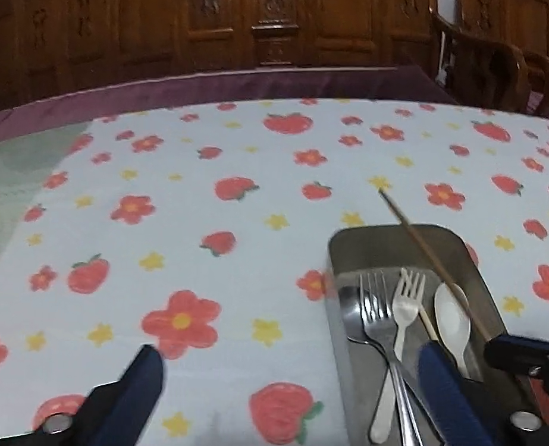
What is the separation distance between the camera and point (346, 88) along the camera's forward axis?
1.022 m

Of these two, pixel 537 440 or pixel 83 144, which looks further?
pixel 83 144

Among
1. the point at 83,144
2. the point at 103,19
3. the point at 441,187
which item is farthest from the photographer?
the point at 103,19

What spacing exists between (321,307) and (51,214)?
370mm

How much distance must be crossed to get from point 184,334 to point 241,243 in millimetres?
116

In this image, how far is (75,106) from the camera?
105.6 cm

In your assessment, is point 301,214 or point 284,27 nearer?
point 301,214

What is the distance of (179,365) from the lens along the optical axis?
266 mm

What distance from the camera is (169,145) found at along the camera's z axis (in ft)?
1.777

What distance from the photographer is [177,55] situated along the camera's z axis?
1.178m

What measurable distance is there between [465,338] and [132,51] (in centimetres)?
133.9

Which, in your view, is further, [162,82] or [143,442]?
[162,82]

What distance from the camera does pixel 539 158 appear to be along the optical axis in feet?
1.699

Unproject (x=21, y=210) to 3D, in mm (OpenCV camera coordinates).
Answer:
(-367, -25, 439)

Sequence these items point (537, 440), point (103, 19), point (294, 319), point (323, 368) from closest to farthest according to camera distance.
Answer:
point (537, 440)
point (323, 368)
point (294, 319)
point (103, 19)

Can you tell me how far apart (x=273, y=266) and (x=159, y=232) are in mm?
137

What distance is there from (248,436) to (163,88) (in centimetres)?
109.2

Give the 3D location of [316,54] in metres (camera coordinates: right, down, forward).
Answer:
(0.142, -0.595, 1.184)

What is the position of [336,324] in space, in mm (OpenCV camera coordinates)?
(45, 74, 257)

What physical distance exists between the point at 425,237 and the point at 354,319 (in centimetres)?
9.8

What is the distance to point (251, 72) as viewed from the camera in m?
1.137

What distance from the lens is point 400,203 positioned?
1.364ft

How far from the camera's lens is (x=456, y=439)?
77 mm
